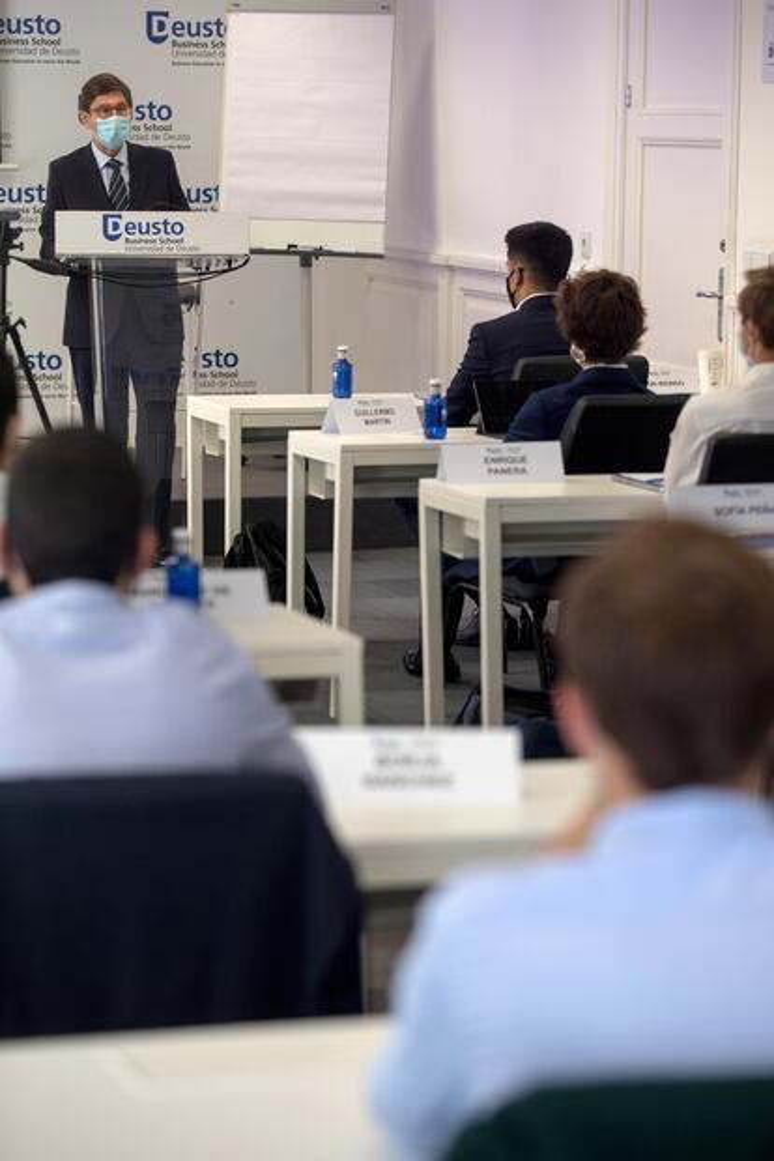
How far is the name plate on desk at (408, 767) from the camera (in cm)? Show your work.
Endpoints: (310, 767), (521, 767)
Physical span: about 23.2 cm
Span in the image = 521 - 310 = 211 px
Focal length: about 3980 px
Depth = focal length * physical span / span in the image = 3980 * 23.2 / 211 = 437.6 cm
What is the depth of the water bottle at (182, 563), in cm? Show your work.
Endpoints: (181, 529), (184, 602)
Physical span: about 11.9 cm
Span in the image = sqrt((184 - 181)^2 + (602 - 529)^2) = 73 px
Depth = focal length * physical span / span in the image = 3980 * 11.9 / 73 = 648.8 cm
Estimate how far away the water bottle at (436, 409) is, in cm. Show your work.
Endpoints: (435, 379), (435, 440)
Physical span: about 18.1 cm
Span in the image = 440 - 379 = 61 px
Depth = focal length * physical span / span in the image = 3980 * 18.1 / 61 = 1181.0 cm
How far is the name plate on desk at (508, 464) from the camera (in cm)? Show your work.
Endpoints: (438, 462), (563, 462)
Physical span: about 31.3 cm
Span in the image = 563 - 438 = 125 px
Depth = focal length * physical span / span in the image = 3980 * 31.3 / 125 = 996.6 cm
